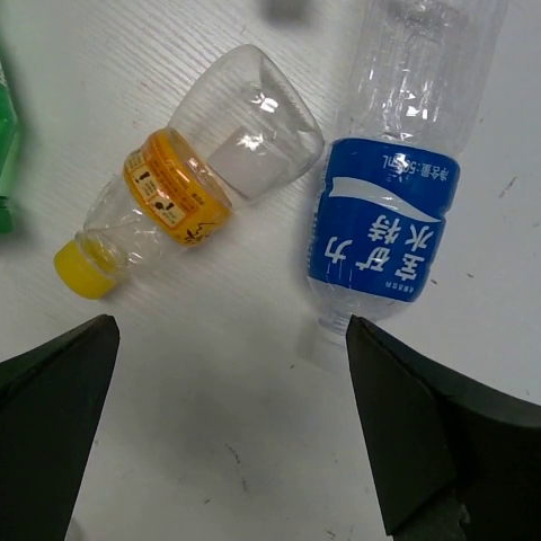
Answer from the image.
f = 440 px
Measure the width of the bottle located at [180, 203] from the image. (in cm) 5.2 centimetres
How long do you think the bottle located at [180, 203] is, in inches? 5.8 inches
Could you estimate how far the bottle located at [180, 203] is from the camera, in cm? 19.8 centimetres
